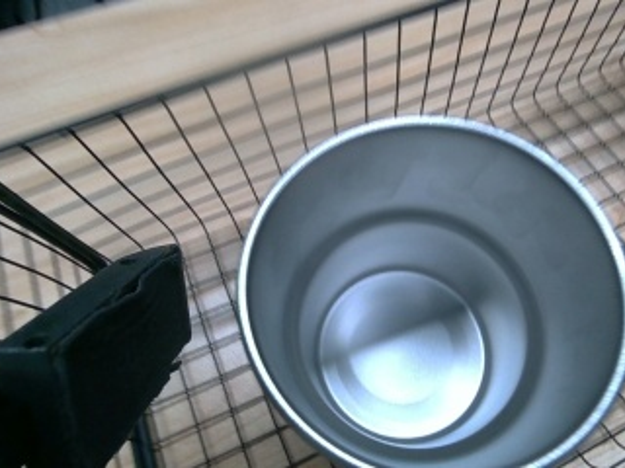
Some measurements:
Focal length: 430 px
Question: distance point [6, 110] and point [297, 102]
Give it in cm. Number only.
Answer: 15.1

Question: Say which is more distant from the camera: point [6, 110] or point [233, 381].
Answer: point [6, 110]

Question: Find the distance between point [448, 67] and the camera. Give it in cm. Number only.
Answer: 21.8

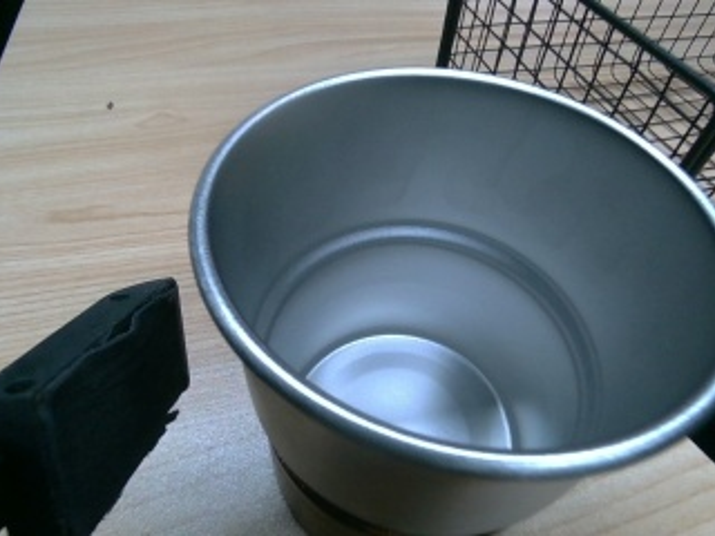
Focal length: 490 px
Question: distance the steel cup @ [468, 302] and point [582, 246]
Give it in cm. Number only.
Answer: 3.5

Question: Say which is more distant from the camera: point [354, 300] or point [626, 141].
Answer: point [354, 300]

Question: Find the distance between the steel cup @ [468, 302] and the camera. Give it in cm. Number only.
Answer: 12.4

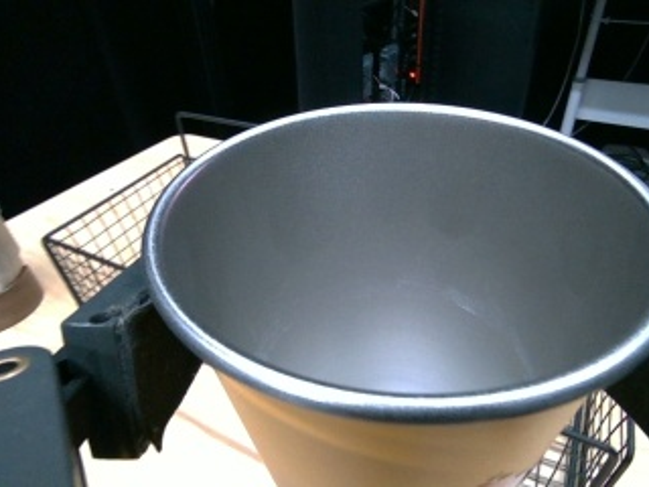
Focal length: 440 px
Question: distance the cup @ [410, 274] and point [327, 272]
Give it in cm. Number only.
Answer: 2.4

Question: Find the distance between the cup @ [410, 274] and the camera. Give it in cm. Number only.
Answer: 12.6

